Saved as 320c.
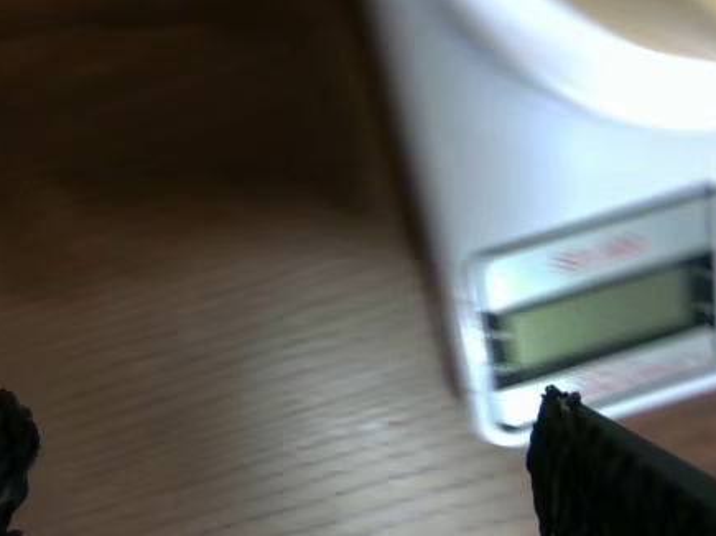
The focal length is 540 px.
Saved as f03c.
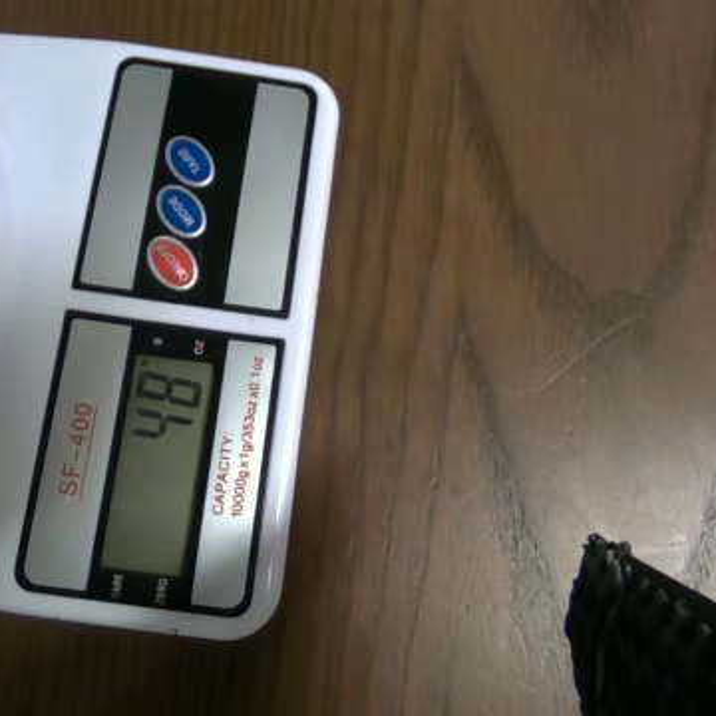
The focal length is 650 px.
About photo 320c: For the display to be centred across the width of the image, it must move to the left.
